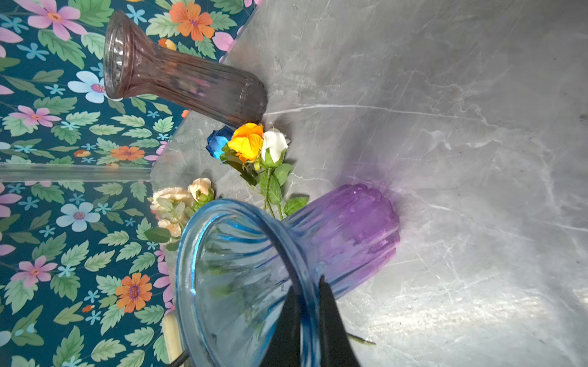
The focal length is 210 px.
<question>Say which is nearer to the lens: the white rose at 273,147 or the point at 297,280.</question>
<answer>Should be the point at 297,280.</answer>
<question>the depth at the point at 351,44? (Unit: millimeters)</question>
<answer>The point at 351,44 sits about 301 millimeters away.</answer>
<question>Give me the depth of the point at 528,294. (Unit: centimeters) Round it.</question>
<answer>Maybe 20 centimeters.</answer>
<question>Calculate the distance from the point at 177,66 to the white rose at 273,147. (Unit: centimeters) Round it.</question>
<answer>Looks like 17 centimeters.</answer>
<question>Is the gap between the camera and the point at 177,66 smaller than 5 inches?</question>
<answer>no</answer>
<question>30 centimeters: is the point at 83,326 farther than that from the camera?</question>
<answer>yes</answer>
